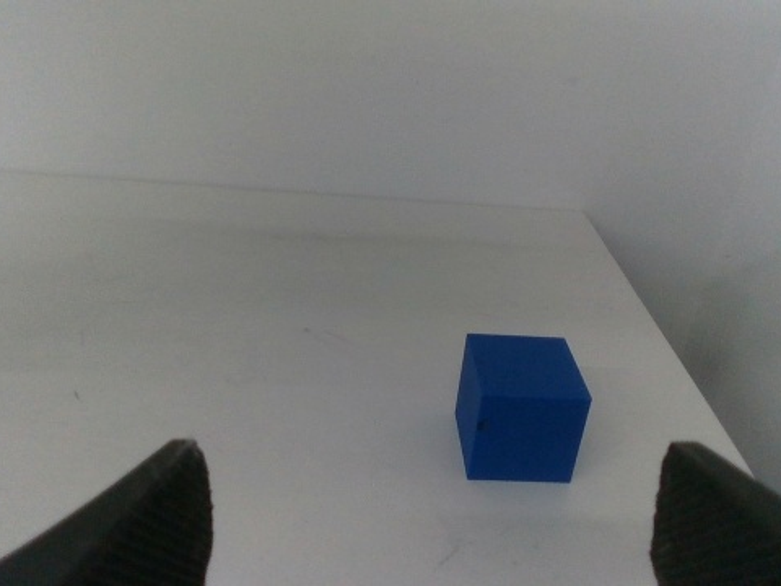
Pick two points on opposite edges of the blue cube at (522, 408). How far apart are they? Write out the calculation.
Physical size ~ 6.9 cm
Edges: (520, 480), (526, 335)
Apparent size = sqrt((526 - 520)**2 + (480 - 335)**2) = 145 px
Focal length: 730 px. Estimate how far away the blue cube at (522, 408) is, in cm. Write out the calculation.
Distance = focal length * physical size / apparent size = 730 * 6.9 / 145 = 34.7 cm
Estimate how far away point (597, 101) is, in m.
0.606
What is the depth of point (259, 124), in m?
0.606
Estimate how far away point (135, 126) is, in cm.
60.5
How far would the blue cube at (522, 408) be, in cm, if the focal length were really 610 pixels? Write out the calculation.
Distance = focal length * physical size / apparent size = 610 * 6.9 / 145 = 29.0 cm
